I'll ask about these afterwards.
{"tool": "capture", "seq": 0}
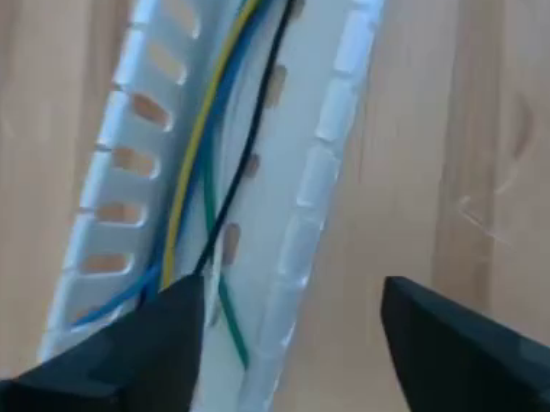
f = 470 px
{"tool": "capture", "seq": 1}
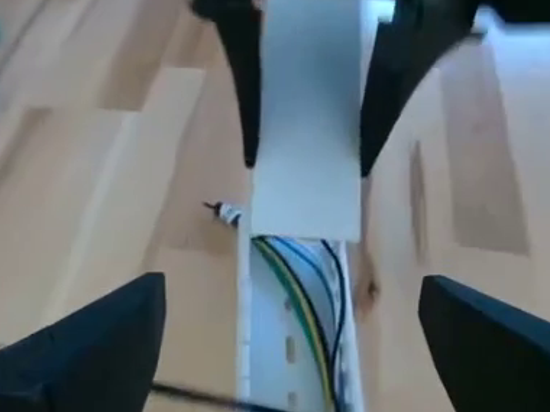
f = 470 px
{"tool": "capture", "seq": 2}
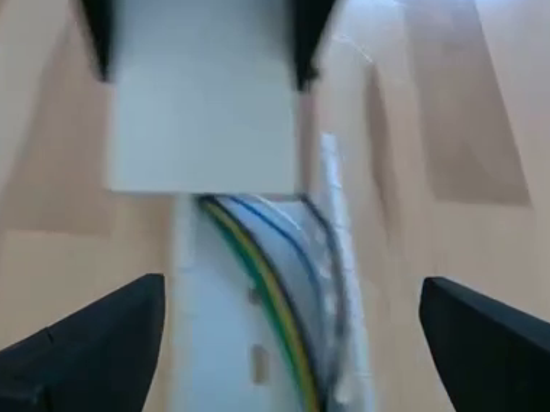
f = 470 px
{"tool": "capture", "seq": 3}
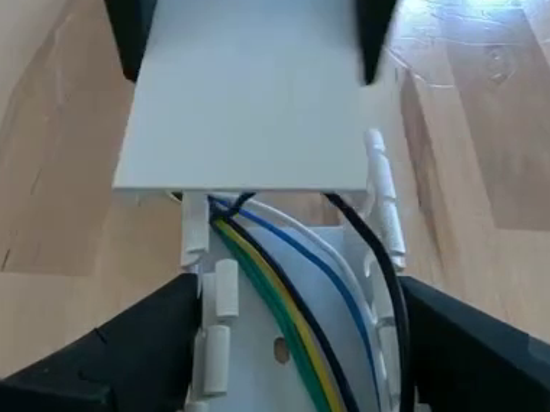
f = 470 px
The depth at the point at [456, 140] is 0.193 meters.
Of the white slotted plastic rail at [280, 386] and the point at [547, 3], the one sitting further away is the point at [547, 3].
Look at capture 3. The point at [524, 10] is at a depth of 0.253 meters.
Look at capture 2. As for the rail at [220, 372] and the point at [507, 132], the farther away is the point at [507, 132].
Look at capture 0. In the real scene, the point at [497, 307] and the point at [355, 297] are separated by 0.039 meters, point to point.
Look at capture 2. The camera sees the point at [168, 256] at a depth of 0.194 meters.
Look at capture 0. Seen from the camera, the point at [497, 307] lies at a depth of 0.133 meters.
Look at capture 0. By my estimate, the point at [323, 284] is 0.141 meters from the camera.
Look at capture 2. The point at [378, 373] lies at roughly 0.175 meters from the camera.
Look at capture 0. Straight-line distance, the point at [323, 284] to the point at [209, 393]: 0.049 meters.
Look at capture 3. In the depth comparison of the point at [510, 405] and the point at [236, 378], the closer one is the point at [510, 405].
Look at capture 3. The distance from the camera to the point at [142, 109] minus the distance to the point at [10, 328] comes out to -0.036 meters.
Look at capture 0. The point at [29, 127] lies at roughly 0.162 meters from the camera.
